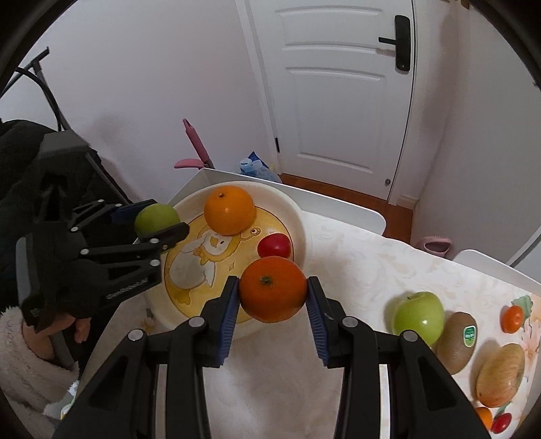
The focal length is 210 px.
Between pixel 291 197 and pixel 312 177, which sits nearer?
pixel 291 197

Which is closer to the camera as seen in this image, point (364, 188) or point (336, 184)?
point (364, 188)

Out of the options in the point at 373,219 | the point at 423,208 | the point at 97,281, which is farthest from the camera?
the point at 423,208

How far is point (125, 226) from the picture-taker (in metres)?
0.444

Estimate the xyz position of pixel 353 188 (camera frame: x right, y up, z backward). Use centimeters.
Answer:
(53.4, 26.8, -125.0)

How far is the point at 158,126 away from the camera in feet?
1.967

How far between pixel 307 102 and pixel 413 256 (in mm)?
1017

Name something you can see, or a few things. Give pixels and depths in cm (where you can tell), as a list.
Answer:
- white patterned tablecloth (355, 270): 20.5 cm
- yellowish mango-like fruit (500, 375)
- small orange (512, 319)
- white door (338, 101): 84.3 cm
- kiwi (458, 341)

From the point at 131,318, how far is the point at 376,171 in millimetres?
1243

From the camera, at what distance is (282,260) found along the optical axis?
0.363 feet

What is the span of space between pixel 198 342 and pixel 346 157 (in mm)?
1220

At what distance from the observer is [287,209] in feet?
0.773

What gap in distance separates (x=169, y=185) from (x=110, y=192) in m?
0.356

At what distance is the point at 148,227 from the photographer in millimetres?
172

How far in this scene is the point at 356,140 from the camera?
97.4cm

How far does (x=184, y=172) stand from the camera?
787mm

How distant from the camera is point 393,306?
0.173 meters

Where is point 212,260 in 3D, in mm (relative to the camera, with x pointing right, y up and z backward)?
(-69, -36, -236)
